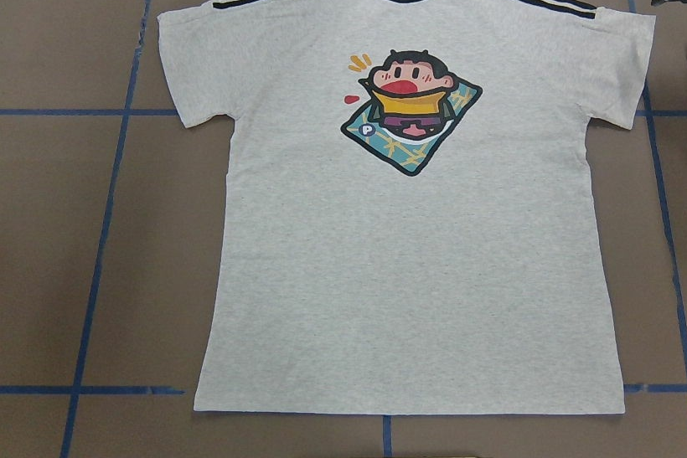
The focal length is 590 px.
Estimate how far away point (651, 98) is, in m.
0.914
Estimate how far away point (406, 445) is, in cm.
73.4
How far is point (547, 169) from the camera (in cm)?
86.3
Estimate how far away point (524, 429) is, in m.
0.741
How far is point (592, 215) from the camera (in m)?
0.835
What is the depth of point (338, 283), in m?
0.803
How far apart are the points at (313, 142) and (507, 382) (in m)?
0.430
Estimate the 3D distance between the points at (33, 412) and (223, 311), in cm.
25.9
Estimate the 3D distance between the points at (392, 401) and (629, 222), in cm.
41.7
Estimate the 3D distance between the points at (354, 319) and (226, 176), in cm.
28.3
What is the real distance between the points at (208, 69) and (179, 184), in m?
0.194
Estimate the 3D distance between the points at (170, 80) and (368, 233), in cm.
39.5
